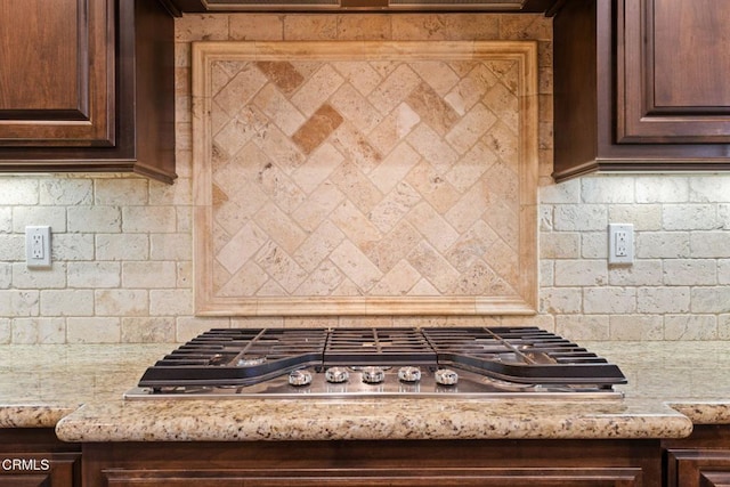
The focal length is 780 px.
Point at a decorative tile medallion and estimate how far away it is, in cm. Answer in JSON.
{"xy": [364, 178], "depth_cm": 202.3}
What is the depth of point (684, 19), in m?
1.702
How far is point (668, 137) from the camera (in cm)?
171.7
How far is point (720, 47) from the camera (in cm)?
170.2
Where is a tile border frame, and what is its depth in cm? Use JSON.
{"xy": [363, 55], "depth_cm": 201.5}
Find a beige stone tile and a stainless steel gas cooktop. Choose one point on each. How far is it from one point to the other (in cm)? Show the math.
Beige stone tile: pixel (256, 27), depth ~ 201.9 cm
Stainless steel gas cooktop: pixel (378, 364), depth ~ 161.2 cm
Gap in the image plane ~ 86.6 cm
Depth gap = 201.9 - 161.2 = 40.7 cm
Straight-line distance = sqrt(gap in the image plane**2 + depth gap**2) = sqrt(86.6**2 + 40.7**2) = 95.7 cm
